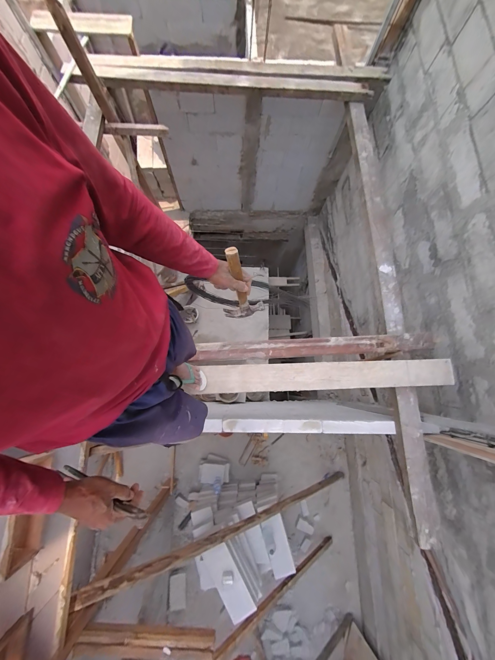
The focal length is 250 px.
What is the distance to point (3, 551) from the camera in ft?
2.648

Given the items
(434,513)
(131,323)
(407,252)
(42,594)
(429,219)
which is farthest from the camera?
(407,252)

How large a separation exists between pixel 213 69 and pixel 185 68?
8.25 inches

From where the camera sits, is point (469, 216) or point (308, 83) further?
point (308, 83)

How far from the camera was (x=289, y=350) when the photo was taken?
4.752 feet

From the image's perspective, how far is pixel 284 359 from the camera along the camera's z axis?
143.5cm

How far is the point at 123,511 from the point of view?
470mm

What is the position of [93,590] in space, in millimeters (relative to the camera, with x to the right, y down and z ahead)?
(-818, 1383, 1314)

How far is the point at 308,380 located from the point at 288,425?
321 millimetres

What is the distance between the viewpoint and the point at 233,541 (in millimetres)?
2198

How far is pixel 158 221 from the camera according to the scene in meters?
0.454

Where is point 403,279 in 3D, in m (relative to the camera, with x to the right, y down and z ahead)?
(1.258, -0.407, 2.003)

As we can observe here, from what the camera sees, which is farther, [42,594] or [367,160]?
[367,160]

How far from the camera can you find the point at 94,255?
222 millimetres

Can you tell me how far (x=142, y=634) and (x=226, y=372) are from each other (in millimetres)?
1328

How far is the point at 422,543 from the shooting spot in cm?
129.2

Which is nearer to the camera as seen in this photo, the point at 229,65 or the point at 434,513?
the point at 434,513

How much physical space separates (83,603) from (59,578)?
430 mm

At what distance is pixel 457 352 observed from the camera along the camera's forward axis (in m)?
1.536

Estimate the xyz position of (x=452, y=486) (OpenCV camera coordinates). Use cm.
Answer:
(129.0, 98.2, 155.8)

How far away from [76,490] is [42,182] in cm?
48.3

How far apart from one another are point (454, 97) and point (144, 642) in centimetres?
350.7

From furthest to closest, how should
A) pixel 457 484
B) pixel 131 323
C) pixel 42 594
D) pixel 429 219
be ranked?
pixel 429 219 → pixel 457 484 → pixel 42 594 → pixel 131 323
